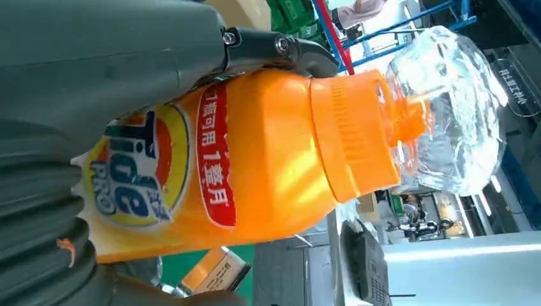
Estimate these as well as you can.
### What is the distance between the camera and the point at column 267, row 14?
A) 1.76 m B) 0.84 m C) 3.67 m
B)

### How far do you reckon the point at column 278, row 24 is from the point at column 267, row 14?
A) 1.29 m B) 2.00 m
B)

### From where this photo was taken, how far away is the point at column 278, row 24?
A) 0.79 m B) 1.45 m C) 2.65 m D) 4.86 m
C)

